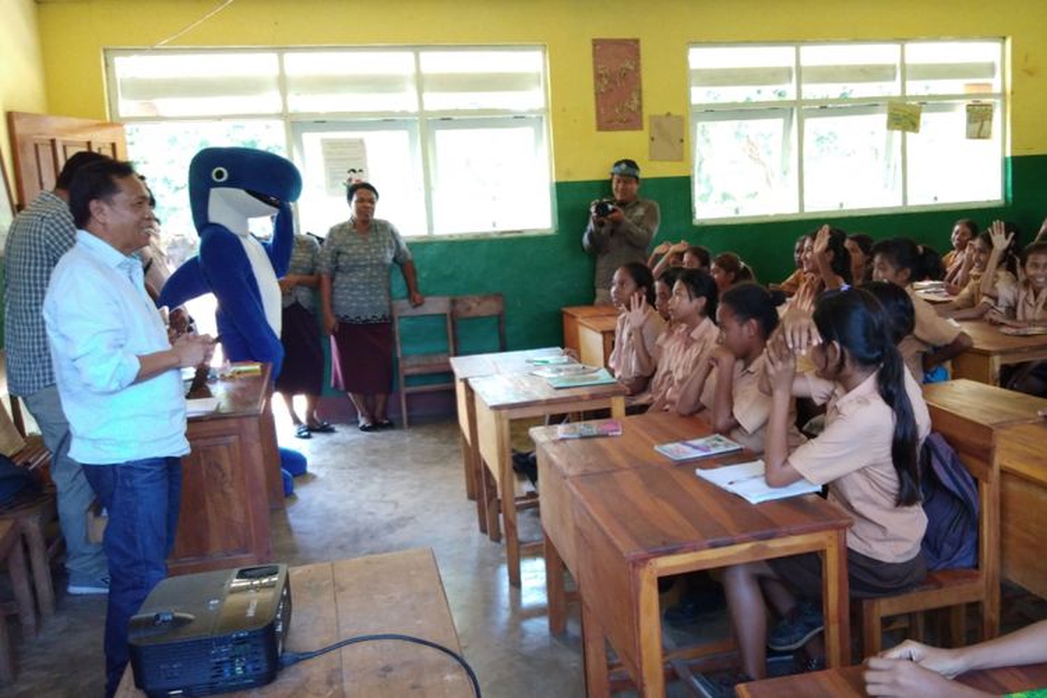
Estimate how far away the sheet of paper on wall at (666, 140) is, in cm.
629.7
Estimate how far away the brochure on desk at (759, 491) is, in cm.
200.8
